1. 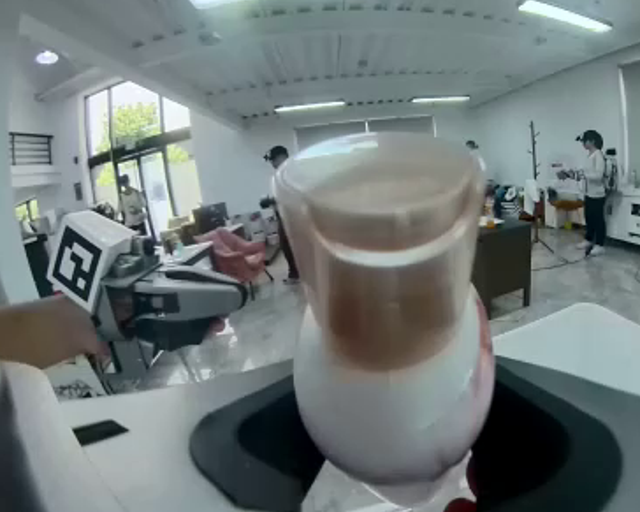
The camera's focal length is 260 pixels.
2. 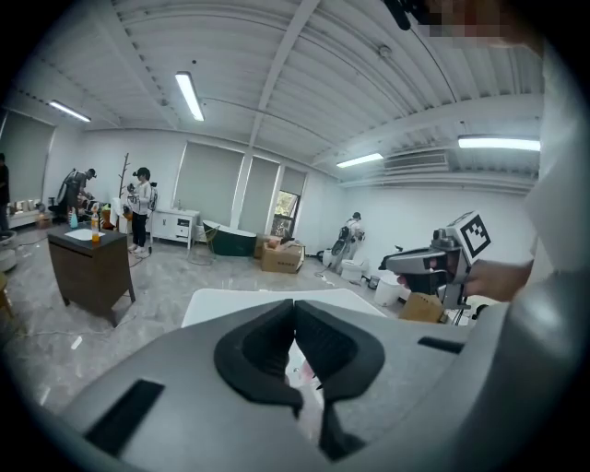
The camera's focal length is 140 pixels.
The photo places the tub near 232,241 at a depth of 2.98 meters.
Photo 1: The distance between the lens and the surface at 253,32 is 2.11 meters.
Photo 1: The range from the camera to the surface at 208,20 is 1.93 meters.
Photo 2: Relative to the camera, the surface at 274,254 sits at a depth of 2.76 meters.
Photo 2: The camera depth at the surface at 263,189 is 3.80 meters.
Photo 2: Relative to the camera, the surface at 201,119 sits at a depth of 1.75 meters.
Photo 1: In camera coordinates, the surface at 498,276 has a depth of 1.77 meters.
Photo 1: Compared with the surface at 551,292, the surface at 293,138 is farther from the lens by 3.81 meters.
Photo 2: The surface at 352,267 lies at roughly 3.24 meters from the camera.
